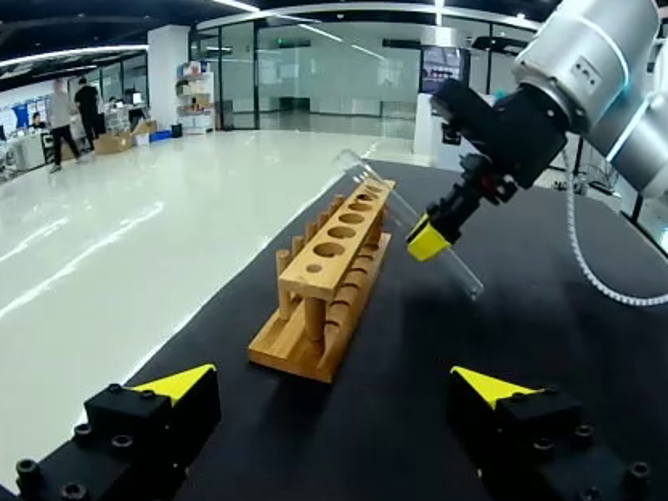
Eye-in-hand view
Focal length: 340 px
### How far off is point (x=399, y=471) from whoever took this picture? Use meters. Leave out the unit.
0.170

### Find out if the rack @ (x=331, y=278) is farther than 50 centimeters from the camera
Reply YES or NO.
NO

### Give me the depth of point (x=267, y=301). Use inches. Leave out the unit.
13.2

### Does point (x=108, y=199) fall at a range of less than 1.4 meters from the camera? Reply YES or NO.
NO

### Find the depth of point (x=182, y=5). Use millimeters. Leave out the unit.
4291

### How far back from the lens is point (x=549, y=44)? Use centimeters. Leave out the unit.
20.9

